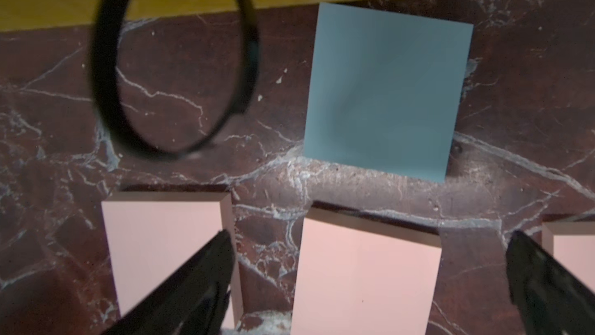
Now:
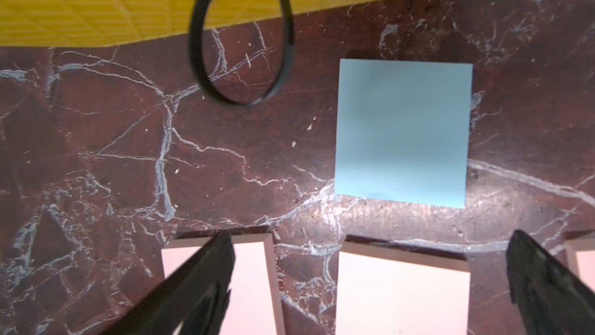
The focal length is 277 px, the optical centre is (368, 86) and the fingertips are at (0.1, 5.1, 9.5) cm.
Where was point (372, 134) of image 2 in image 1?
[351, 94]
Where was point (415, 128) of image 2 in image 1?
[400, 93]
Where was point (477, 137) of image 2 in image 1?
[467, 108]
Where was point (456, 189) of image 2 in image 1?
[437, 163]
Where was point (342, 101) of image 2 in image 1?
[318, 54]
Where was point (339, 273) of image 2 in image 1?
[302, 239]
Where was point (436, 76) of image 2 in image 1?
[430, 36]
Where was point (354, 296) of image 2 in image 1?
[318, 265]
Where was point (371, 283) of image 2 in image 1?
[337, 253]
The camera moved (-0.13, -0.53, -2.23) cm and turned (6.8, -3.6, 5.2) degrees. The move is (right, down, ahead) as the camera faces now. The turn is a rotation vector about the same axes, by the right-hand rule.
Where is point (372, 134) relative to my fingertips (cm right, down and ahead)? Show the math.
In image 1: (351, 94)
Lens distortion: small
Without the rotation = (351, 94) rotated by (-6.8, 3.6, -5.2) degrees = (371, 128)
Disparity in y = 128 - 134 = -6 px, too small to triangulate
Estimated depth ~ 16.6 cm
Right of the camera ~ 0.3 cm
Down from the camera ~ 2.7 cm
From the fingertips = (right, down, depth) - fingertips = (0.3, 2.7, 16.6) - (0.1, 5.1, 9.5) = (0.2, -2.4, 7.1) cm
Between the fingers? no
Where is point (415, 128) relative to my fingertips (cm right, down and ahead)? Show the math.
In image 1: (400, 93)
Lens distortion: small
Without the rotation = (400, 93) rotated by (-6.8, 3.6, -5.2) degrees = (420, 123)
Disparity in x = 420 - 415 = 5 px, too small to triangulate
Estimated depth ~ 16.4 cm
Right of the camera ~ 2.8 cm
Down from the camera ~ 2.3 cm
From the fingertips = (right, down, depth) - fingertips = (2.8, 2.3, 16.4) - (0.1, 5.1, 9.5) = (2.7, -2.8, 6.9) cm
Between the fingers? no
